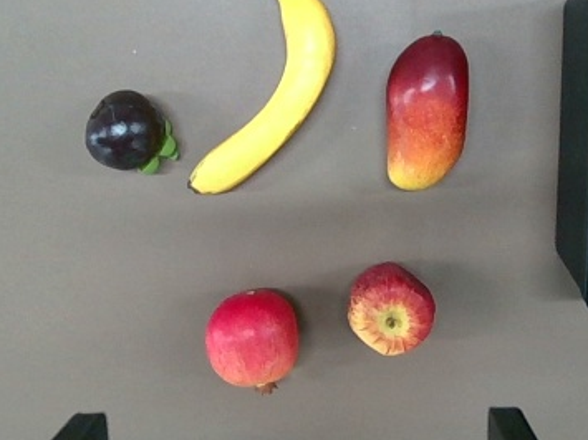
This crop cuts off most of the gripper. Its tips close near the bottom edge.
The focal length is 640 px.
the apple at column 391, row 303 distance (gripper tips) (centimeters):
34.0
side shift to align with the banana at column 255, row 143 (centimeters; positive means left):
5.8
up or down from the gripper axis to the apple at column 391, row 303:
down
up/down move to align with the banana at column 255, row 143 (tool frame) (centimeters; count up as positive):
6.3
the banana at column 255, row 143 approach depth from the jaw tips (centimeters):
34.6
